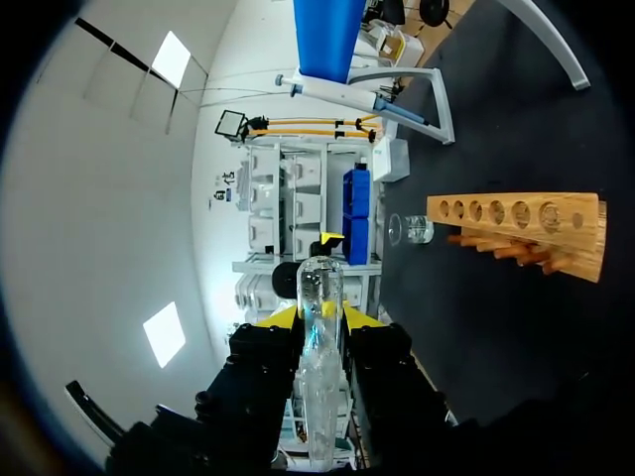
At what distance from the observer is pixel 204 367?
7.521 ft

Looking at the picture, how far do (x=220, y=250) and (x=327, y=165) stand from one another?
167.1cm

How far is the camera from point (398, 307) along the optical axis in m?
0.56

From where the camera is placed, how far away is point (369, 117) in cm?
181.1

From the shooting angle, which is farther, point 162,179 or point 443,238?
point 162,179

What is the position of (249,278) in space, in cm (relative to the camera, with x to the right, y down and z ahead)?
(-77.0, 49.4, 210.1)

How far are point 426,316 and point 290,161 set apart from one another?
1.51 metres

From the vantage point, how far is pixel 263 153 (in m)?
1.75

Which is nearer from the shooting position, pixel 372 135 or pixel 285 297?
pixel 285 297

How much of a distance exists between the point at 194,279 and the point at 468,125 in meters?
3.03

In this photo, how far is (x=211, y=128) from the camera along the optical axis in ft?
7.25

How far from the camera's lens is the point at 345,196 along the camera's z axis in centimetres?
221.1

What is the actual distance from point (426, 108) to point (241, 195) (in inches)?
89.80

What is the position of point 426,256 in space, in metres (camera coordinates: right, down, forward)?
(0.232, 0.055, 0.423)

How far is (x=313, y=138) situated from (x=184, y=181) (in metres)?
1.69

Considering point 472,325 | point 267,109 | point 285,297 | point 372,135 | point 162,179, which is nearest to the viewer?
point 472,325

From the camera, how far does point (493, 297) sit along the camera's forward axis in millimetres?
205

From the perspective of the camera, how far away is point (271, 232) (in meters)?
1.86

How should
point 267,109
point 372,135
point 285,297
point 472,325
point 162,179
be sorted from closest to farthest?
point 472,325
point 285,297
point 372,135
point 162,179
point 267,109

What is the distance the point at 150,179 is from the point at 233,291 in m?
1.71

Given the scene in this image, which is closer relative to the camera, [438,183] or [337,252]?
[438,183]

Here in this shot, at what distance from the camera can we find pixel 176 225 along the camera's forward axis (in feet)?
6.65

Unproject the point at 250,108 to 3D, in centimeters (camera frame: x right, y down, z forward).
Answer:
(-89.5, -154.6, 219.0)
